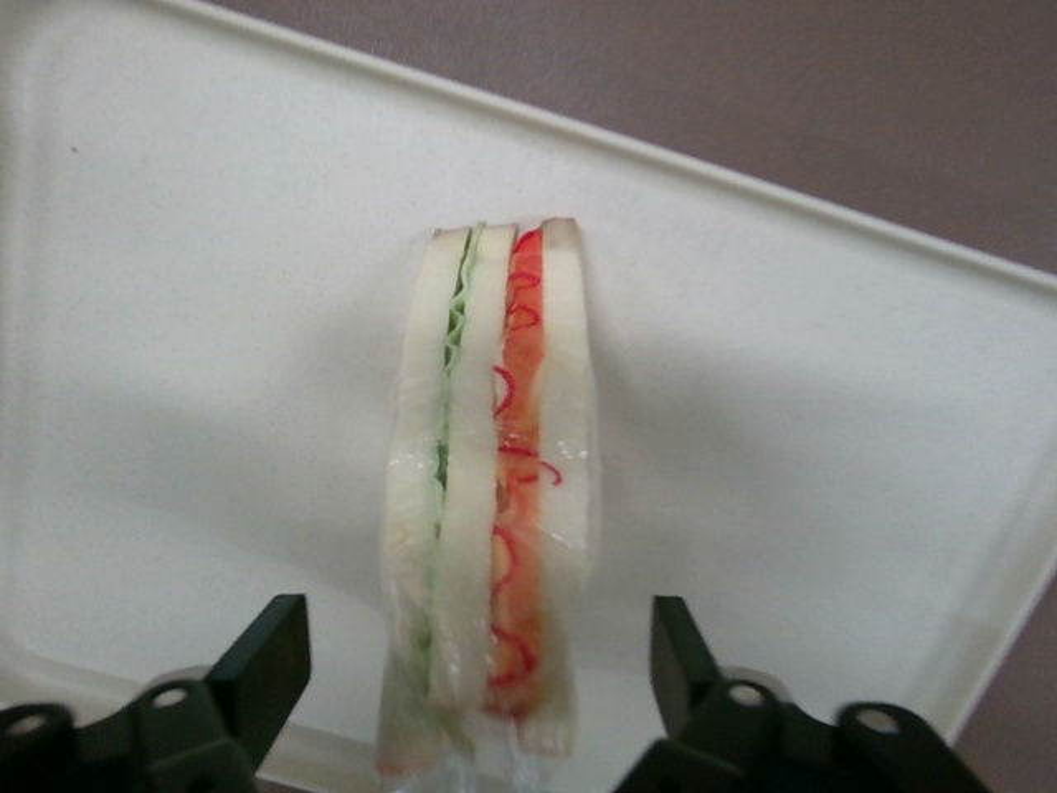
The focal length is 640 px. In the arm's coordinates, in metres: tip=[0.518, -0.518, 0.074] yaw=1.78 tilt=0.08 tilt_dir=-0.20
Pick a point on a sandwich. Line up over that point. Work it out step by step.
Sandwich: at (491, 512)
Where the gripper would land: (485, 610)
Error right in the picture ≈ 0.003 m
Error up in the picture ≈ 0.028 m
Picture right, in the arm's axes = (cos(yaw), sin(yaw)) = (cos(1.78), sin(1.78)) = (-0.208, 0.978)
Picture up, in the arm's axes = (-sin(yaw), cos(yaw)) = (-0.978, -0.208)
Move = error right · picture right + error up · picture up = 0.003 · (-0.208, 0.978) + 0.028 · (-0.978, -0.208) = (-0.028, -0.003) m
Target = tip + move = (0.518, -0.518) + (-0.028, -0.003) = (0.490, -0.521) m
Distance to move = √((-0.028)² + (-0.003)²) = 0.028 m
Lined up already (within 0.02 m)? 0.028 ≥ 0.02, so no
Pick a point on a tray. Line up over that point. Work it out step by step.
Tray: at (200, 364)
Where the gripper would land: (485, 610)
Error right in the picture ≈ -0.103 m
Error up in the picture ≈ 0.053 m
Picture right, in the arm's axes = (cos(yaw), sin(yaw)) = (cos(1.78), sin(1.78)) = (-0.208, 0.978)
Picture up, in the arm's axes = (-sin(yaw), cos(yaw)) = (-0.978, -0.208)
Move = error right · picture right + error up · picture up = -0.103 · (-0.208, 0.978) + 0.053 · (-0.978, -0.208) = (-0.030, -0.112) m
Target = tip + move = (0.518, -0.518) + (-0.030, -0.112) = (0.488, -0.630) m
Distance to move = √((-0.030)² + (-0.112)²) = 0.116 m
Lined up already (within 0.02 m)? 0.116 ≥ 0.02, so no
